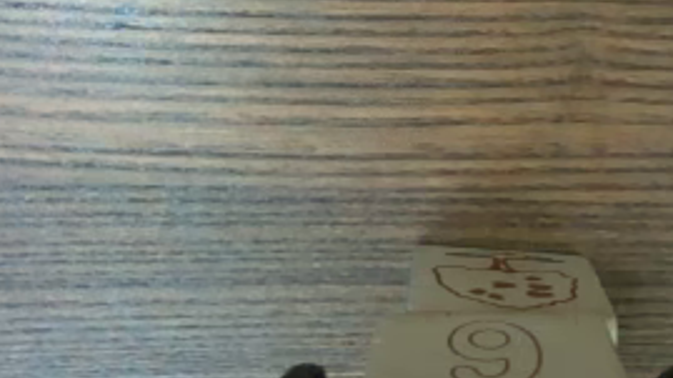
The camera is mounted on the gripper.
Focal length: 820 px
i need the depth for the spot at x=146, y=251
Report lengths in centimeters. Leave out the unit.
15.1

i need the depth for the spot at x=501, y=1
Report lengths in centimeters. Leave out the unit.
13.2

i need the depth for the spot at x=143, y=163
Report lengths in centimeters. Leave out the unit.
14.8

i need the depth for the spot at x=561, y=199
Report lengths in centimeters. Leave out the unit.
13.8

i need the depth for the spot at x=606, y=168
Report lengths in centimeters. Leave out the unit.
13.5

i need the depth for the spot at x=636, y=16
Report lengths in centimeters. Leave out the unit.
12.8

